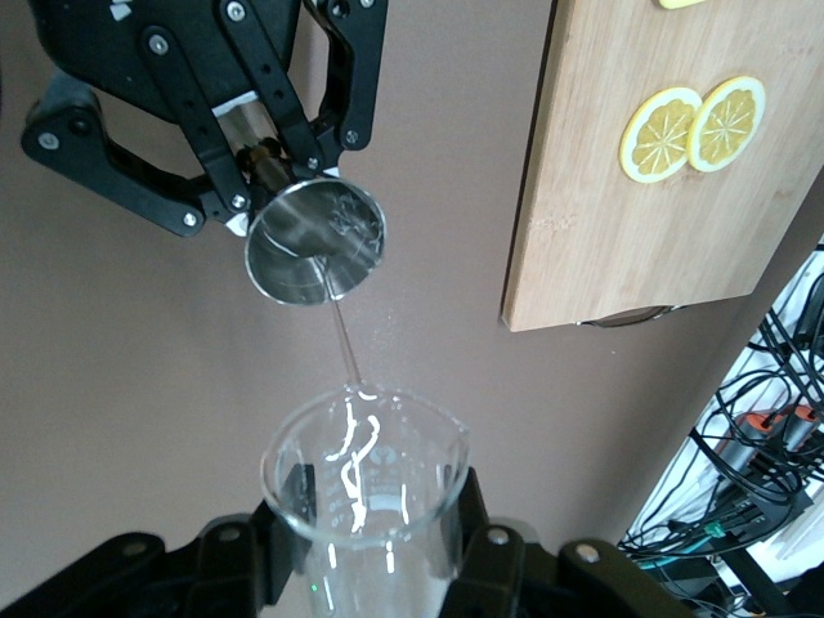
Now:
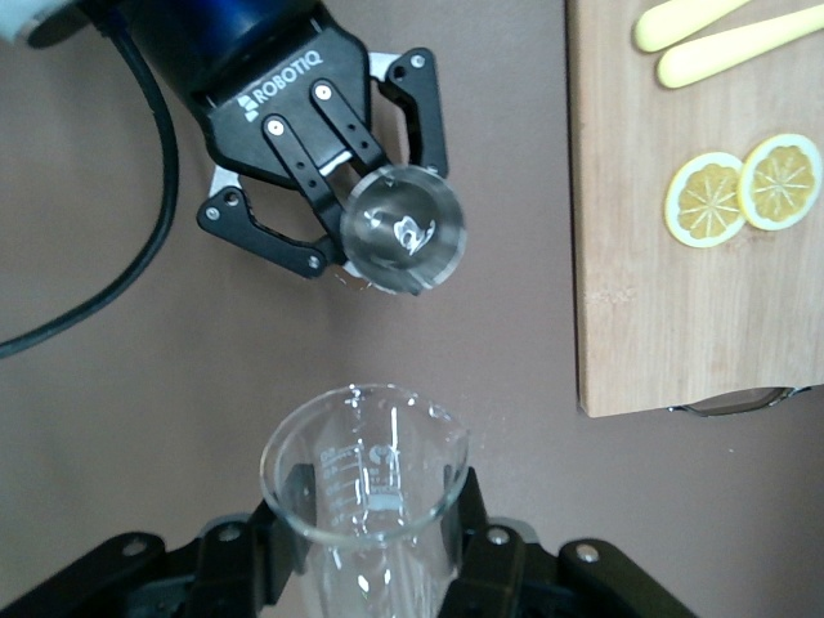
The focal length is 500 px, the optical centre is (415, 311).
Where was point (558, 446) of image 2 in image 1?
[475, 353]
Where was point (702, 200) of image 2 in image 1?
[657, 136]
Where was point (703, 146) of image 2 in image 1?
[674, 78]
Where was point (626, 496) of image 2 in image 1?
[523, 391]
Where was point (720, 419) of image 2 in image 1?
[612, 328]
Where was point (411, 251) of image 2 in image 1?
moved
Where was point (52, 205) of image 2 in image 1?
out of view
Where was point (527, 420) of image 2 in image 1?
[451, 332]
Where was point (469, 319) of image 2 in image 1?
[409, 236]
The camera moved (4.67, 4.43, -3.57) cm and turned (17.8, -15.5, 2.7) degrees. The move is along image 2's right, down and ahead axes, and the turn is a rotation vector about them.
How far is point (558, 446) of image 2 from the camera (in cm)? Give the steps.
In image 1: (475, 353)
Lens distortion: small
With the camera's turn undone = (475, 353) rotated by (-17.8, 15.5, -2.7) degrees = (639, 523)
Shift in x = 639 - 558 = 81 px
Pixels from centre = 639 - 415 = 224 px
Depth = (focal length · move right - pixels from centre · move ahead) / shift = (500 · 4.67 - 224 · (-3.57)) / 81 = (2335 - (-799.68)) / 81 = 3134.68 / 81 = 38.7 cm
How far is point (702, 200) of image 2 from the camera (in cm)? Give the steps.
In image 1: (657, 136)
Lens distortion: small
With the camera's turn undone = (657, 136) rotated by (-17.8, 15.5, -2.7) degrees = (823, 267)
Shift in x = 823 - 702 = 121 px
Pixels from centre = 823 - 415 = 408 px
Depth = (focal length · move right - pixels from centre · move ahead) / shift = (500 · 4.67 - 408 · (-3.57)) / 121 = (2335 - (-1456.56)) / 121 = 3791.56 / 121 = 31.3 cm
